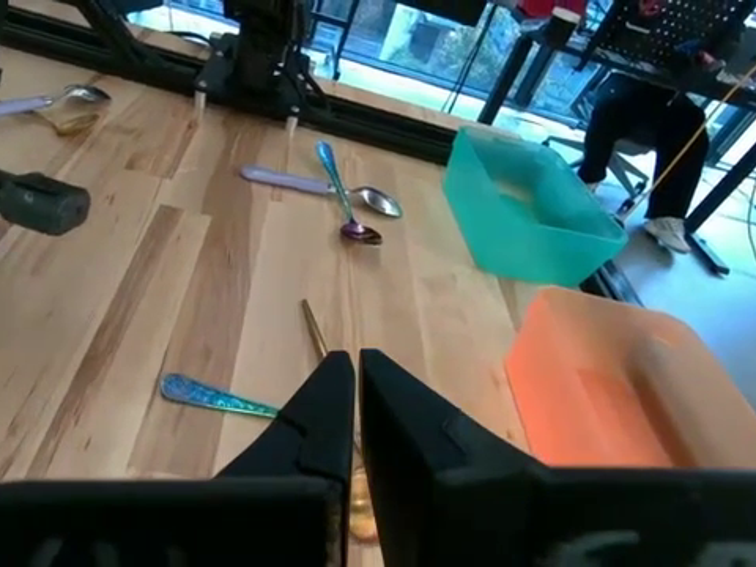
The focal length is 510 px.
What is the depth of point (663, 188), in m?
2.680
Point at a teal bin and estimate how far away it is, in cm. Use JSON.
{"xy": [541, 233], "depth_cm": 44.4}
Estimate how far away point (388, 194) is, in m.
0.544
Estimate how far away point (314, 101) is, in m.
0.630
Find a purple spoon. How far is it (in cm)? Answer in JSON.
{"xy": [358, 233], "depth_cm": 45.7}
